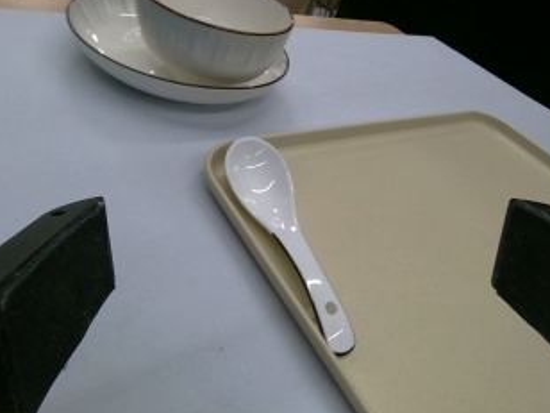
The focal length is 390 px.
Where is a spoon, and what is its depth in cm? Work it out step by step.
Pixel: (286, 226)
Opposite edges: (241, 140), (347, 353)
Size in the image = √((347 − 241)² + (353 − 140)²) = 238 px
True size ≈ 13.4 cm
Distance from the camera = focal length × true size / size in the image = 390 × 13.4 / 238 = 22.0 cm
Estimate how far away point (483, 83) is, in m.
0.568
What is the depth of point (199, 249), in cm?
20.6
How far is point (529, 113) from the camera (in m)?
0.532
